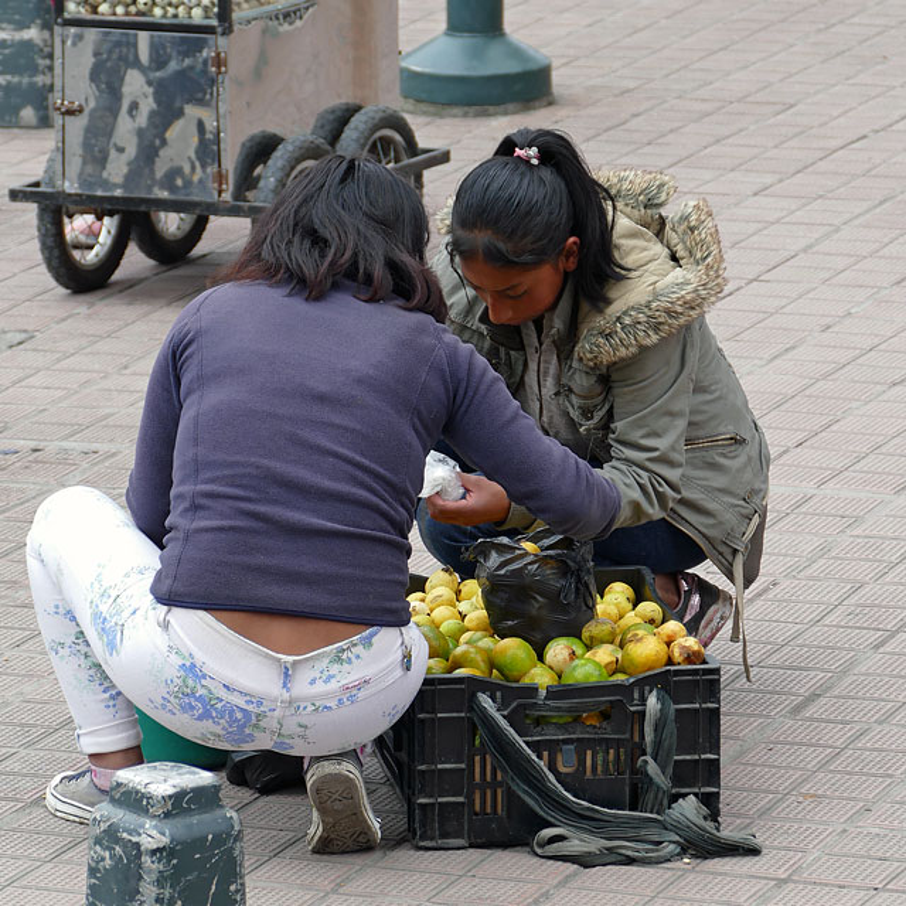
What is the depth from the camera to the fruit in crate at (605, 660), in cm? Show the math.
Opposite edges: (587, 651), (615, 673)
Real span across the line of sight ≈ 6.6 cm
Apparent span = √((615 - 587)² + (673 - 651)²) = 36 px
Focal length ≈ 3680 px
Depth = focal length × real span / apparent span = 3680 × 6.6 / 36 = 674.7 cm
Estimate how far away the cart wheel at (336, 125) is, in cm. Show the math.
Opposite edges: (360, 104), (329, 147)
Real span across the line of sight ≈ 20.9 cm
Apparent span = √((360 - 329)² + (147 - 104)²) = 53 px
Depth = focal length × real span / apparent span = 3680 × 20.9 / 53 = 1451.2 cm
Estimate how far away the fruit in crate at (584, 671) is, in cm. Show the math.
Opposite edges: (560, 680), (609, 674)
Real span across the line of sight ≈ 9.0 cm
Apparent span = √((609 - 560)² + (680 - 674)²) = 49 px
Depth = focal length × real span / apparent span = 3680 × 9.0 / 49 = 675.9 cm
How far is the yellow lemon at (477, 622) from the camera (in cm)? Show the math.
Opposite edges: (463, 621), (489, 621)
Real span across the line of sight ≈ 5.2 cm
Apparent span = 489 - 463 = 26 px
Depth = focal length × real span / apparent span = 3680 × 5.2 / 26 = 736.0 cm
